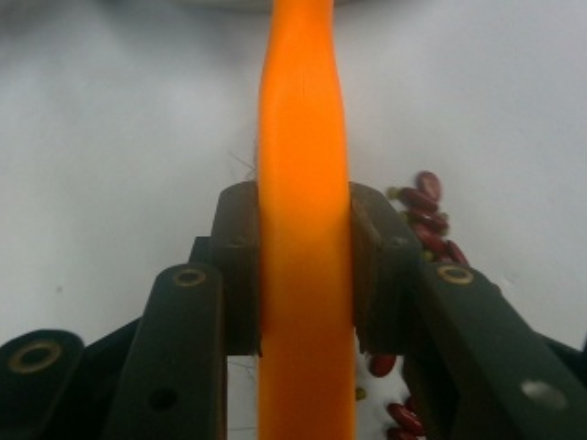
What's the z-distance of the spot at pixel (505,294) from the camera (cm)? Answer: 15.1 centimetres.
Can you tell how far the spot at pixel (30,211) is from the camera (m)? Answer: 0.171 metres.
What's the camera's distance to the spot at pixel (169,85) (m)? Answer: 0.176 metres.
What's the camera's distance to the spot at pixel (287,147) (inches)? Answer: 3.2 inches.
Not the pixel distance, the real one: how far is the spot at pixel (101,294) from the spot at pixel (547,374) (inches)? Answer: 6.2 inches.
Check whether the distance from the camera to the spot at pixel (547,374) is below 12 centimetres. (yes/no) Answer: Yes.
